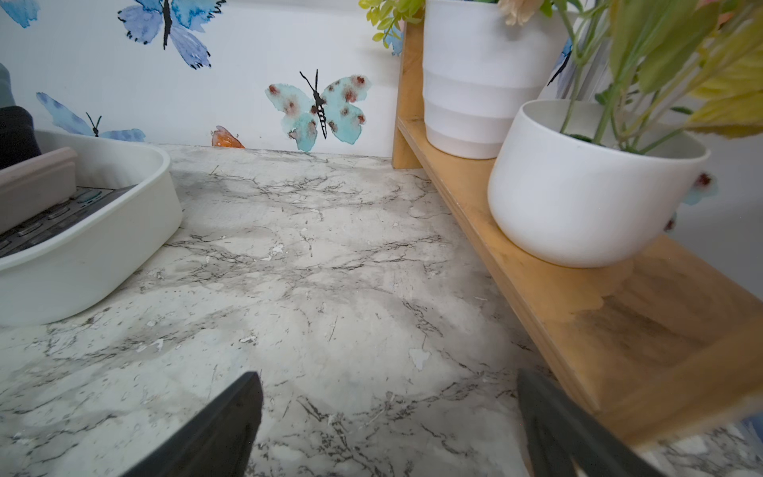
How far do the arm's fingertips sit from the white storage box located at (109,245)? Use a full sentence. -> Measured from the fingertips, the white storage box located at (109,245) is 9.2 inches away.
